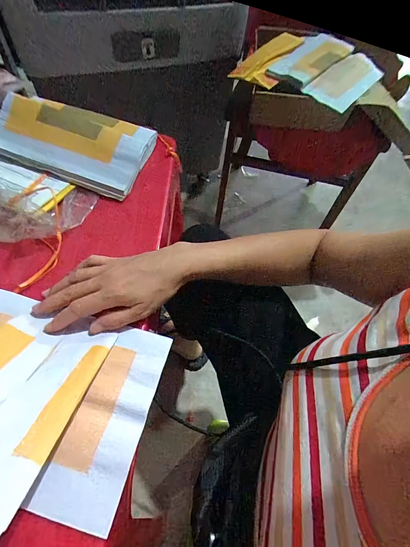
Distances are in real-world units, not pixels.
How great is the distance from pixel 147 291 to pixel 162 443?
55.0cm

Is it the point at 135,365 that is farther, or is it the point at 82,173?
the point at 82,173

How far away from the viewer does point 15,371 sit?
0.899ft

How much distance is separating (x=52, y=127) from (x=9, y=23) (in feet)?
1.44

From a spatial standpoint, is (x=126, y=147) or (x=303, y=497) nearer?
(x=303, y=497)

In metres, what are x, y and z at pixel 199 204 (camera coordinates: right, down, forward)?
(-0.020, -0.272, 1.156)

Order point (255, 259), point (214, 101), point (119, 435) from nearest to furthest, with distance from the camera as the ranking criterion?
point (119, 435)
point (255, 259)
point (214, 101)

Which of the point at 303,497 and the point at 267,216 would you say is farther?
the point at 267,216

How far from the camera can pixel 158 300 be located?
329 mm

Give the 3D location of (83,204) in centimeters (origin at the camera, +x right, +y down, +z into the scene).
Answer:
(-18.6, -10.6, 44.6)

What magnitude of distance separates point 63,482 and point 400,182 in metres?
1.47

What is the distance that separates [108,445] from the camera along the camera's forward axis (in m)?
0.27

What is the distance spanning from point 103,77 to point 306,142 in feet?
1.60

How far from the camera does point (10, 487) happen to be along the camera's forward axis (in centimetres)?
19.9

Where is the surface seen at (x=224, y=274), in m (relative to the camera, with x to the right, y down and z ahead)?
(0.024, 0.001, 0.365)

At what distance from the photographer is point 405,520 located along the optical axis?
0.14m

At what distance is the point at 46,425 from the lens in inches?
9.31

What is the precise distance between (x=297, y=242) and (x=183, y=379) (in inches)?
21.98

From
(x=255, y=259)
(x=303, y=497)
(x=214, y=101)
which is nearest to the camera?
(x=303, y=497)

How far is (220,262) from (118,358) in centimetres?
16.2

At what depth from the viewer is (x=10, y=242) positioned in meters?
0.39

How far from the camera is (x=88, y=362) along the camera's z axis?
11.55 inches

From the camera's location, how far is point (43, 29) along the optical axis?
61.3 centimetres
